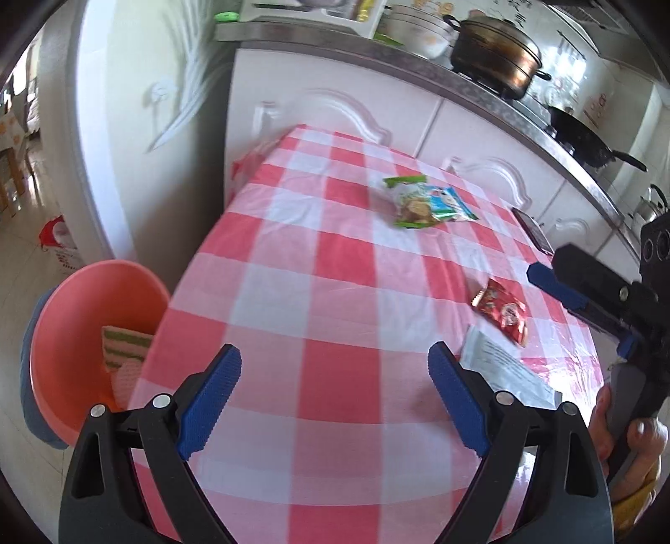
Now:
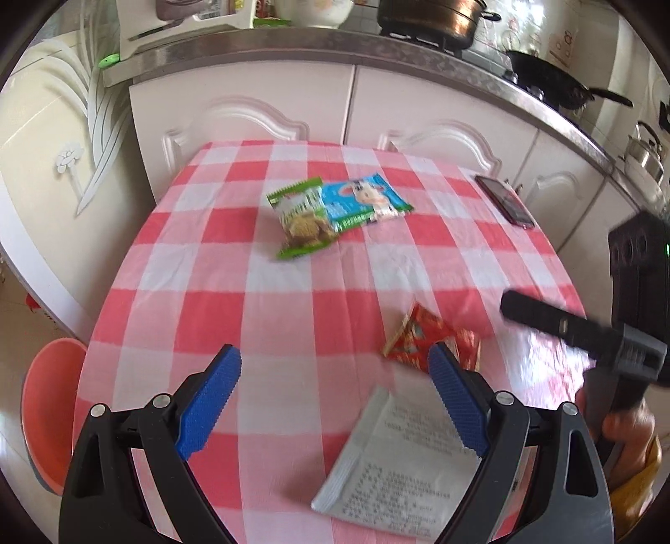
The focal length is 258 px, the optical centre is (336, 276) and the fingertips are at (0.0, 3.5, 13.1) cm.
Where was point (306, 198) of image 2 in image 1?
[419, 188]
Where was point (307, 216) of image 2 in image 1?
[421, 200]
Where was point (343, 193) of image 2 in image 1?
[433, 194]
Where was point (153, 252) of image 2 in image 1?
[277, 194]
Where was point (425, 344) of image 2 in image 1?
[499, 304]
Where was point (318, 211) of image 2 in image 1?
[428, 200]
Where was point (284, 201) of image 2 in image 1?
[401, 185]
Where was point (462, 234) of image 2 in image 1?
[507, 245]
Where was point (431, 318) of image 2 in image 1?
[501, 288]
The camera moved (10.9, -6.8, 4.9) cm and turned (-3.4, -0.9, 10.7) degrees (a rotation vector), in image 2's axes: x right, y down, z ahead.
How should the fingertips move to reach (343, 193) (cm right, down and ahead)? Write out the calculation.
Match in image 1: (433, 194)
Lens distortion: too large to triangulate
Depth ≈ 27.6 cm
Right of the camera ≈ 0.8 cm
Down from the camera ≈ -9.2 cm
Offset = (right, down, depth) - fingertips = (0.8, -9.2, 27.6) - (0.0, 3.5, 13.1) = (0.8, -12.7, 14.5) cm
Between the fingers? no
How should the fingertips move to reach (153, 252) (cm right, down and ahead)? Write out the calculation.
Match in image 1: (277, 194)
Lens distortion: too large to triangulate
Depth ≈ 21.4 cm
Right of the camera ≈ -18.7 cm
Down from the camera ≈ -2.4 cm
Offset = (right, down, depth) - fingertips = (-18.7, -2.4, 21.4) - (0.0, 3.5, 13.1) = (-18.7, -5.9, 8.3) cm
Between the fingers? no
